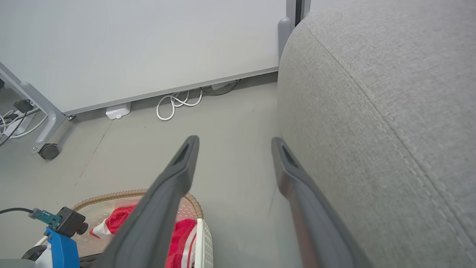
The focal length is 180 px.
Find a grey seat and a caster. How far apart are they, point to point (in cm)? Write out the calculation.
Grey seat: at (377, 76), depth: about 15.5 cm
Caster: at (48, 153), depth: about 66.8 cm
Gap in the image plane: about 85.9 cm
Depth gap = 66.8 - 15.5 = 51.3 cm
Total distance = sqrt(gap in the image plane^2 + depth gap^2) = sqrt(85.9^2 + 51.3^2) = 100.1 cm
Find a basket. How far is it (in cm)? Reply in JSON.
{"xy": [96, 207], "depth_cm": 35.0}
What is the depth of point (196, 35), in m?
0.58
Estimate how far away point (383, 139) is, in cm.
13.0
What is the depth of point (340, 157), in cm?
16.4
